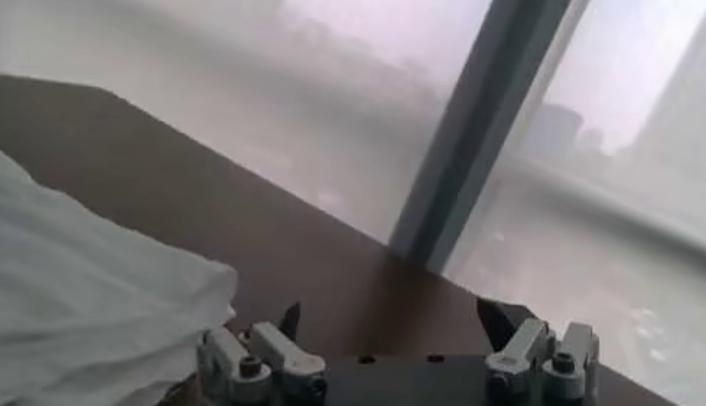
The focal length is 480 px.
Between pixel (x=703, y=5) and pixel (x=526, y=227), which is at greater depth?
Answer: pixel (x=526, y=227)
Between pixel (x=617, y=243) and pixel (x=354, y=113), which is at greater depth?
Answer: pixel (x=354, y=113)
Between pixel (x=558, y=136) and pixel (x=293, y=39), which is at greater depth?
Answer: pixel (x=293, y=39)
